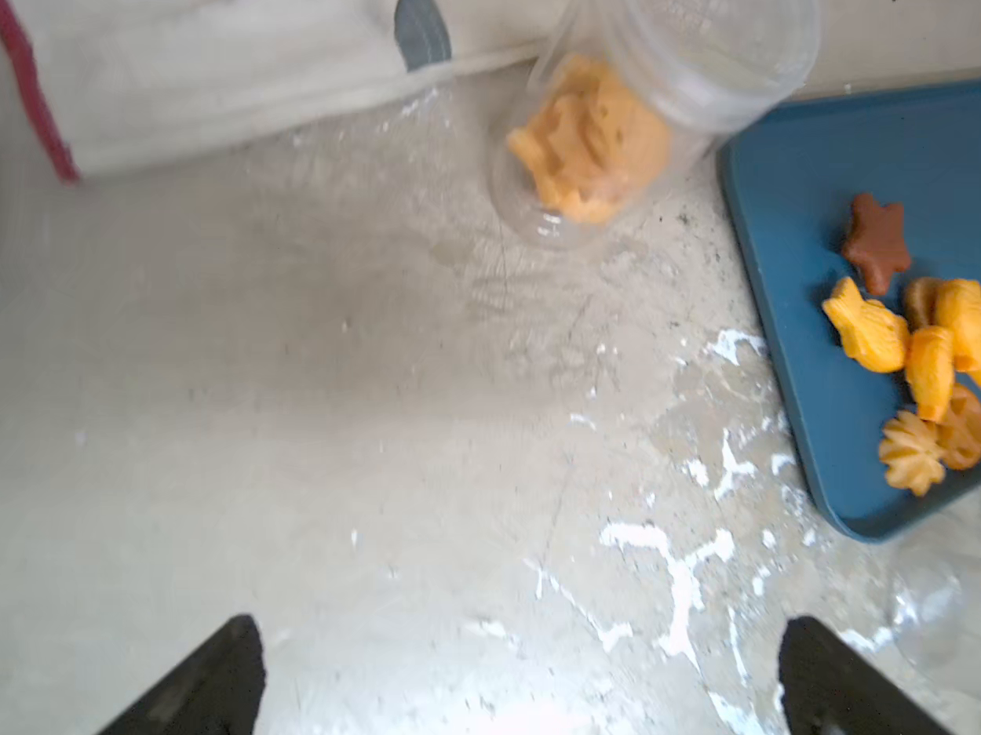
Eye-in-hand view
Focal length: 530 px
fingertip-to-blue tray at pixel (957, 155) distance ... 16 inches.
